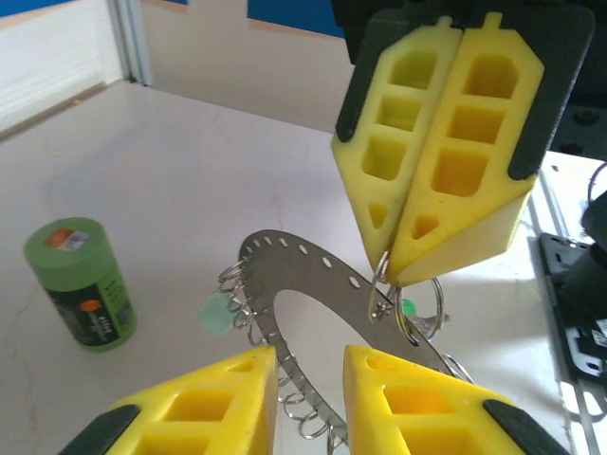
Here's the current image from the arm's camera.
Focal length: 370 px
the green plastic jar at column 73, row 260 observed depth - 24.2cm
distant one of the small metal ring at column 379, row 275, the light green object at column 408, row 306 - the light green object
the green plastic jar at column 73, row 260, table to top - 10.8cm
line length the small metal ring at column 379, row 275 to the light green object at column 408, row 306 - 30.1cm
